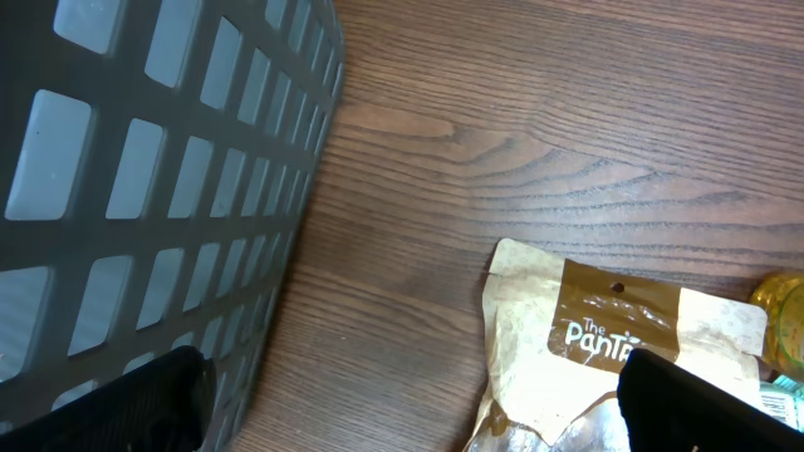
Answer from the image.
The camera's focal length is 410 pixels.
To decrease the gap between the packet at (570, 314) and the bottle at (776, 296) by moving only the packet at (570, 314), do I sweep it right or left in the image? Right.
If the packet at (570, 314) and the bottle at (776, 296) traded places in a tray, with the bottle at (776, 296) moving to where the packet at (570, 314) is, which way in the image would the bottle at (776, 296) move, right or left? Left.
If someone accidentally deleted half the image and the part of the grey plastic basket at (168, 94) survived, which half went, left or right? Right.
